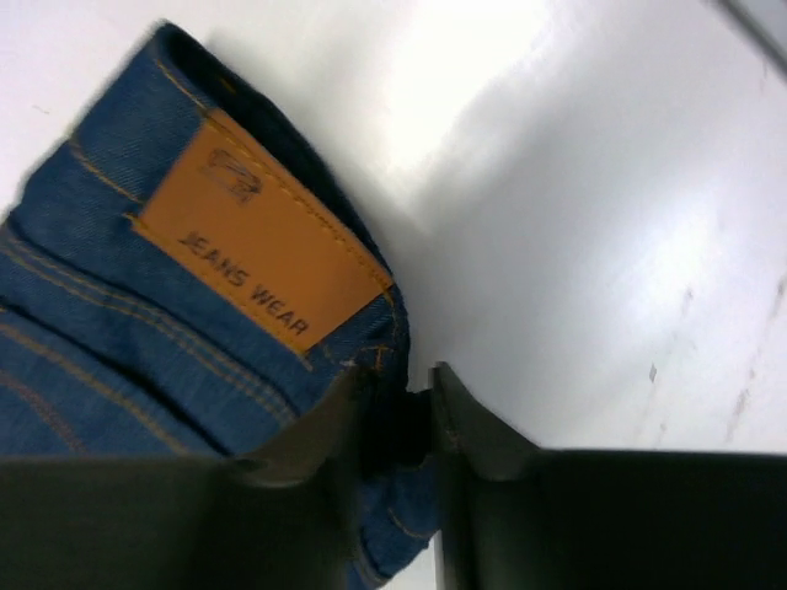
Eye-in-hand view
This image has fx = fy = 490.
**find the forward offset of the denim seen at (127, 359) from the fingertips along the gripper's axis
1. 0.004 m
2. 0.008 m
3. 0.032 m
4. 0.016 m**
3

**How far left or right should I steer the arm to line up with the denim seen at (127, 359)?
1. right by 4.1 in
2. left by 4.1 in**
2

